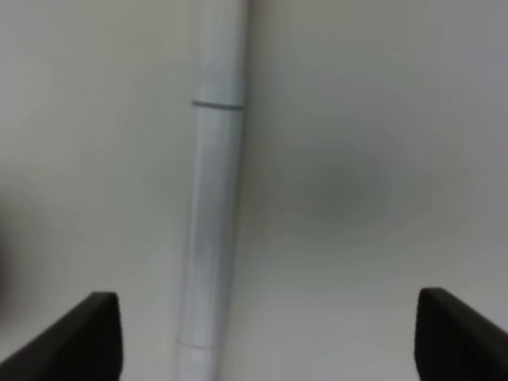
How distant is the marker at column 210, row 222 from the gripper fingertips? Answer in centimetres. 4.7
